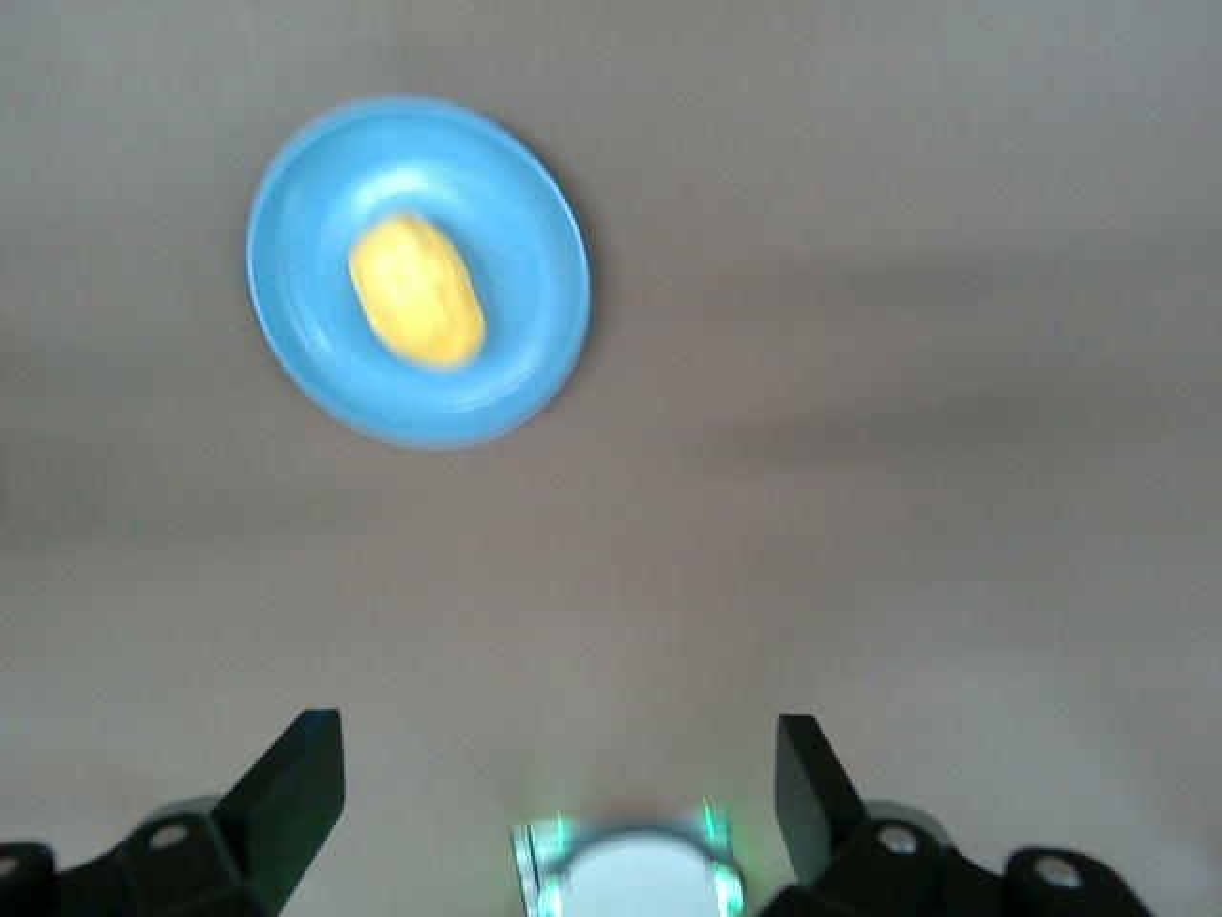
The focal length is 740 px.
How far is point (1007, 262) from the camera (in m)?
0.463
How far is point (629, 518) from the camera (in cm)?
52.9
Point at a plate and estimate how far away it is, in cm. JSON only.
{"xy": [426, 157], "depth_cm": 41.9}
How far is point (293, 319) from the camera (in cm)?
45.0
